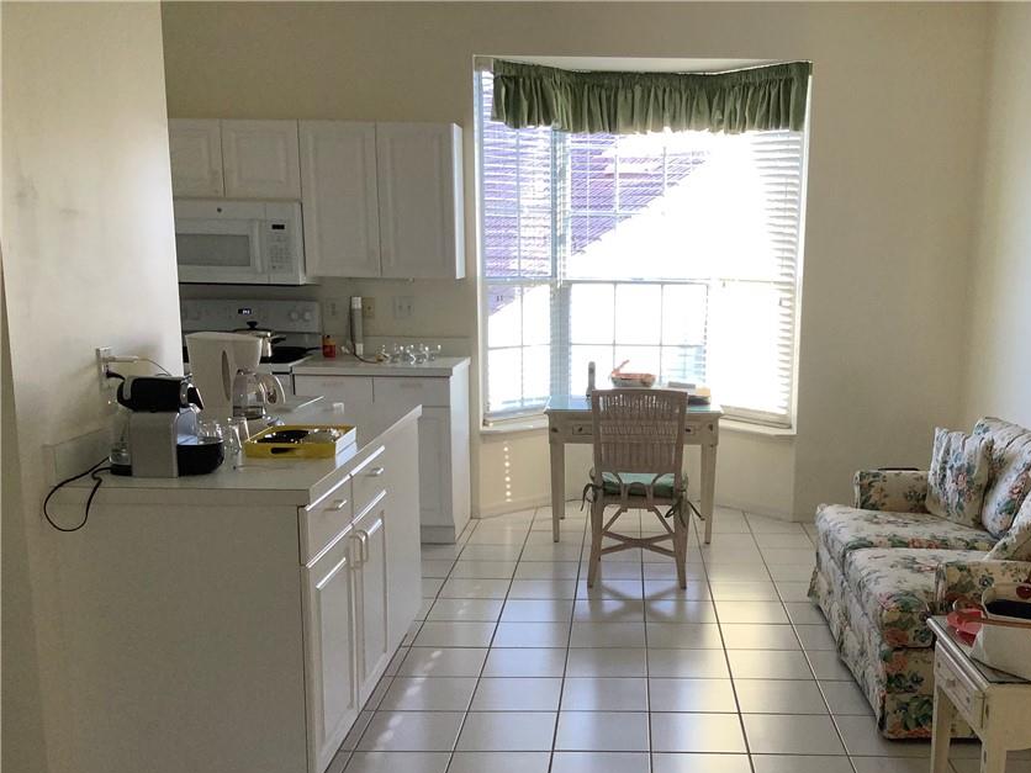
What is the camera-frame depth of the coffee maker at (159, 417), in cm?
300.3
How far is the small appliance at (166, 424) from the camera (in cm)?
300.3
